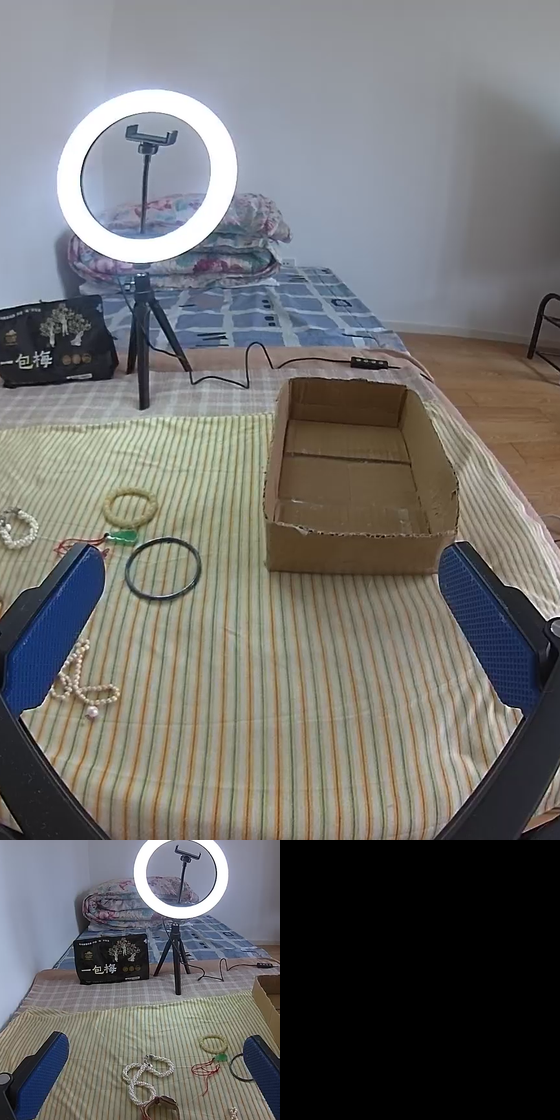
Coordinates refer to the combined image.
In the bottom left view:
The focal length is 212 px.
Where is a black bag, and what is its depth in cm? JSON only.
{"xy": [112, 959], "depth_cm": 65.0}
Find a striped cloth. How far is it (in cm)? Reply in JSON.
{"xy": [92, 1033], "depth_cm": 45.4}
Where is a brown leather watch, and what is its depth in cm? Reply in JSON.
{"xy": [161, 1113], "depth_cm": 28.5}
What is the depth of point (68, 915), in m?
1.089
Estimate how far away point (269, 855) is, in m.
1.565
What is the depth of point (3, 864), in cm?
42.9
